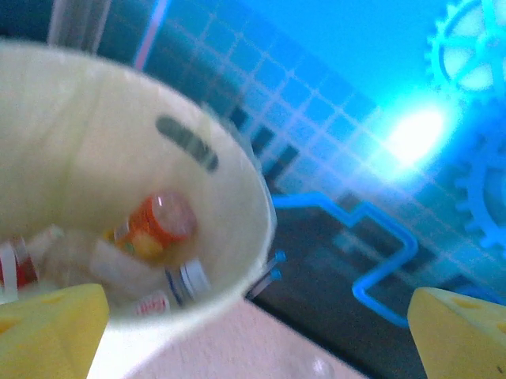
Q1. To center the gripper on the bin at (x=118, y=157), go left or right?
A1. left

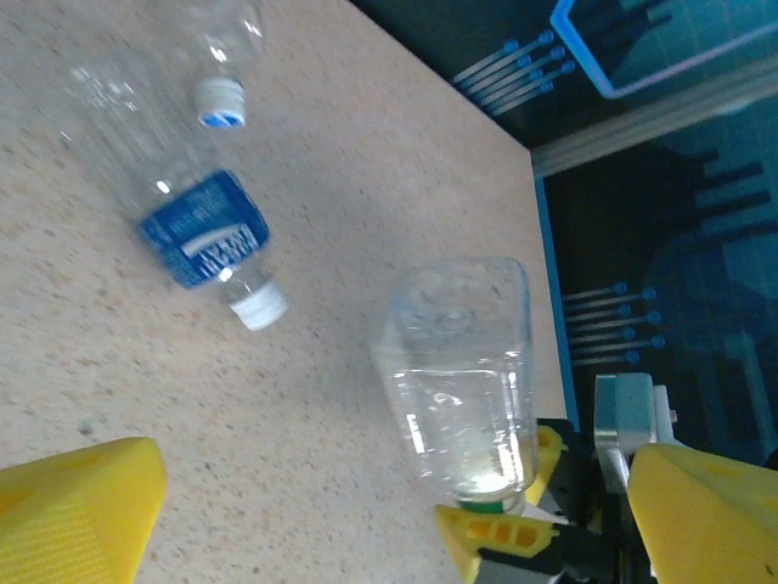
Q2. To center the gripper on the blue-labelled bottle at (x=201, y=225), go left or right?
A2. left

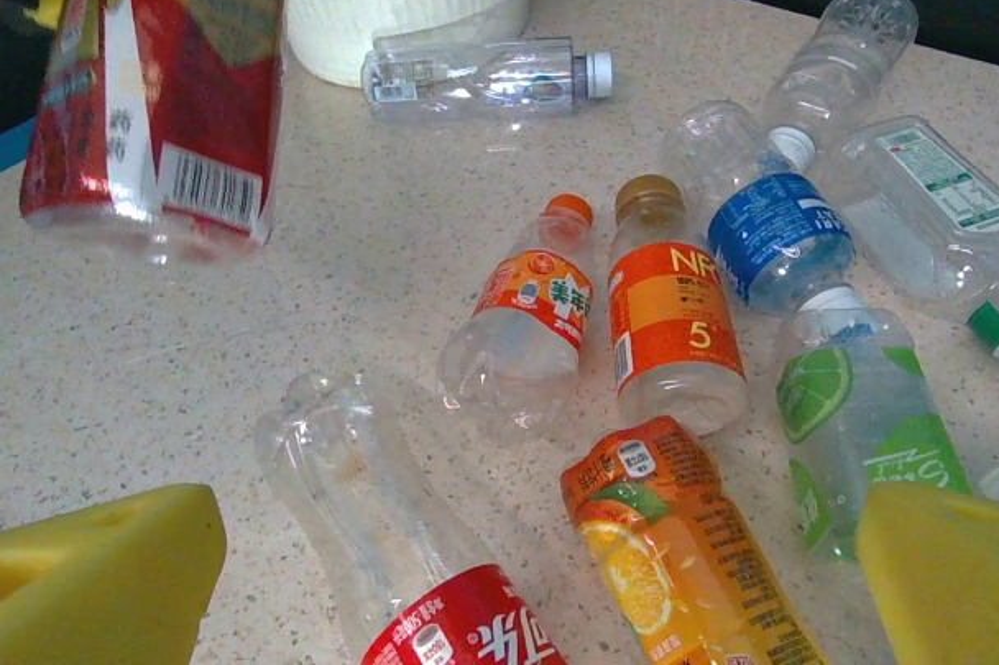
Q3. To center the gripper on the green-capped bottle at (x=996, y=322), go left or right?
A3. right

